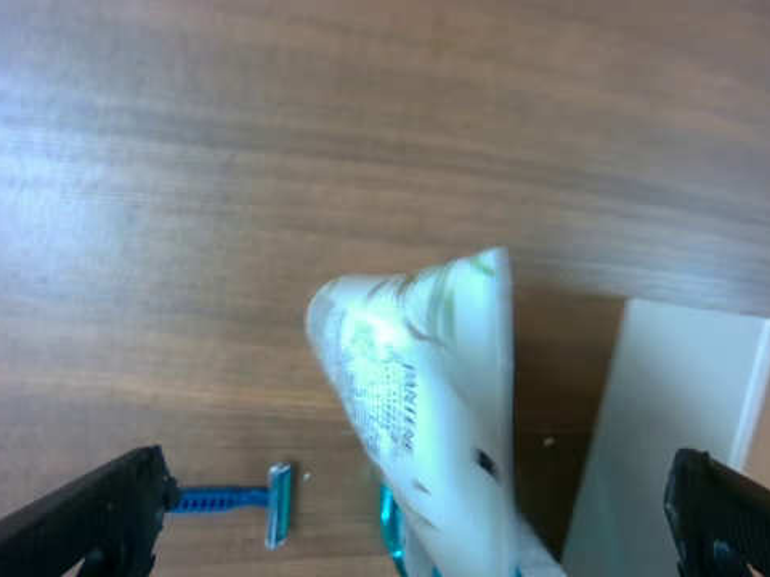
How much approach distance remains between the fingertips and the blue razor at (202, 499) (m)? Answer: Around 0.128 metres forward.
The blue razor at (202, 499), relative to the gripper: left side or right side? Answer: Left, no doubt.
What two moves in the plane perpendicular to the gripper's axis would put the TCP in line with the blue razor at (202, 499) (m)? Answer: Shift 0.116 metres left and 0.151 metres down.
